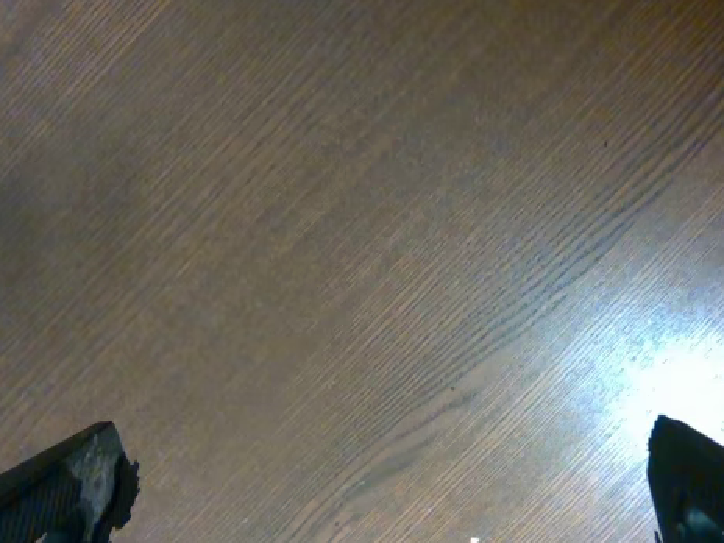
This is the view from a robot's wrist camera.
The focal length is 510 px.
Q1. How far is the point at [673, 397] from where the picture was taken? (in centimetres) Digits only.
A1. 29.4

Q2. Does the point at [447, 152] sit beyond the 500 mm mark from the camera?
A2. no

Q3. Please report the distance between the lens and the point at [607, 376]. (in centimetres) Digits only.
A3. 29.3

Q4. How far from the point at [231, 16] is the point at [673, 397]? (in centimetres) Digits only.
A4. 33.7

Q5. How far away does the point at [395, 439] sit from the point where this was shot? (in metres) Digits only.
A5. 0.290

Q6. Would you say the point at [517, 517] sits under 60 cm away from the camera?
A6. yes

